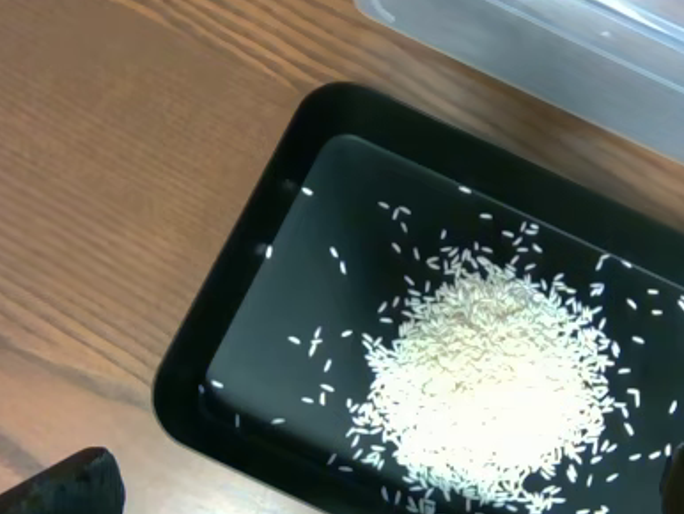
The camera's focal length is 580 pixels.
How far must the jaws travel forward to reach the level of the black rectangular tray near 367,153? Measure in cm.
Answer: 24.2 centimeters
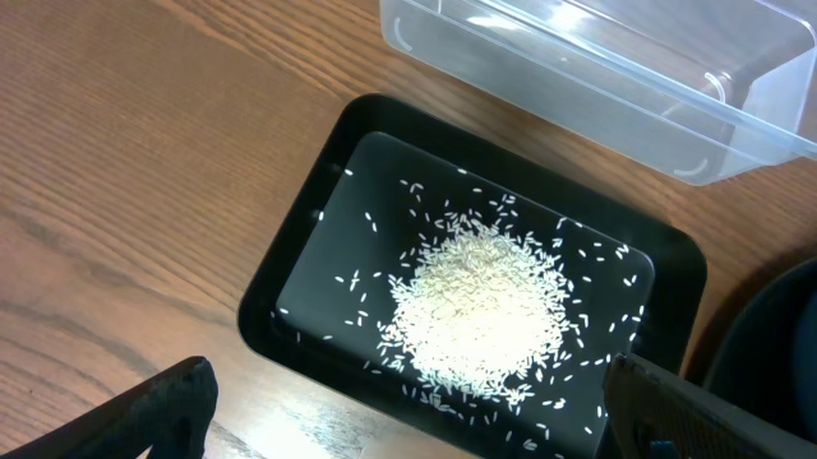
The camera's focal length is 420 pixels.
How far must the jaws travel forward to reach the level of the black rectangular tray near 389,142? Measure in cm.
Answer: 24.3 centimeters
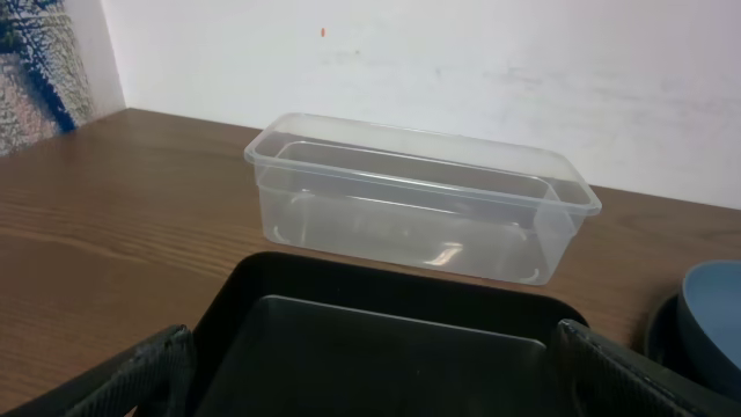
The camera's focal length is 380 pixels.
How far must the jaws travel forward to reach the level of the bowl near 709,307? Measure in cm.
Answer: 19.6 centimeters
